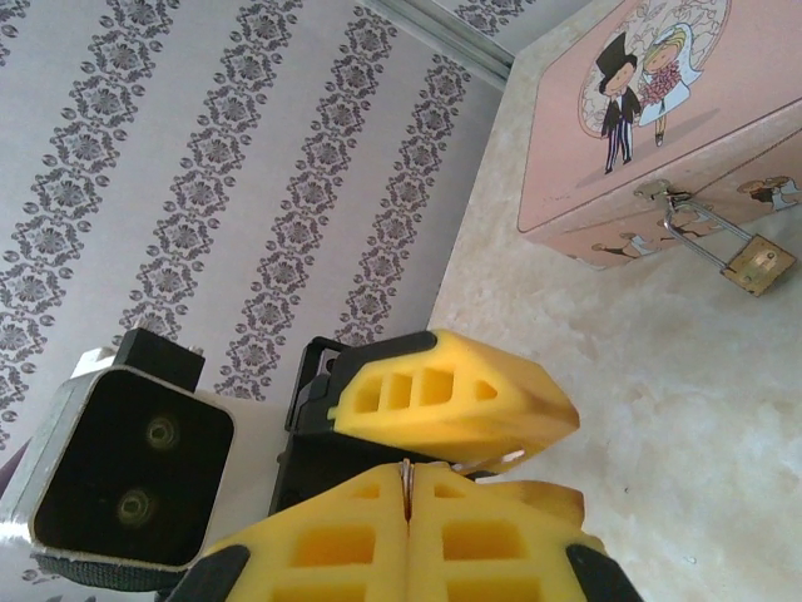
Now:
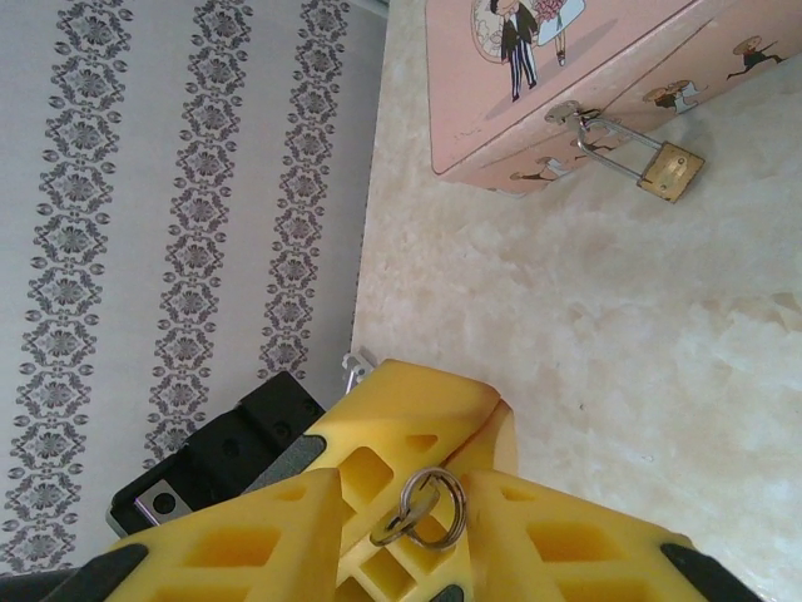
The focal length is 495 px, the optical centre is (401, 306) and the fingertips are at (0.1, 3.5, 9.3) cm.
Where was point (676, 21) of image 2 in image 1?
[778, 117]
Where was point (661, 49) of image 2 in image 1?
[760, 142]
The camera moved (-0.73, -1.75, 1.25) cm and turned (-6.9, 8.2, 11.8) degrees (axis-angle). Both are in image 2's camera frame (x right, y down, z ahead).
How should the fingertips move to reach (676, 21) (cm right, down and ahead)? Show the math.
Same point in image 1: (778, 117)
Lens distortion: small
With the camera's turn undone = (778, 117) rotated by (6.9, -8.2, -11.8) degrees = (646, 0)
Disparity in x = 646 - 676 = -30 px
Pixels from centre = 646 - 401 = 245 px
Depth = (focal length * move right - pixels from centre * move ahead) / disparity = (495 * (-0.73) - 245 * 1.25) / (-30) = (-361.35 - 306.25) / (-30) = -667.6 / (-30) = 22.3 cm
Right of the camera ~ 12.6 cm
Down from the camera ~ -13.0 cm
Offset = (right, down, depth) - fingertips = (12.6, -13.0, 22.3) - (0.1, 3.5, 9.3) = (12.5, -16.5, 13.0) cm
If I closed now, would that point be between the fingertips? no
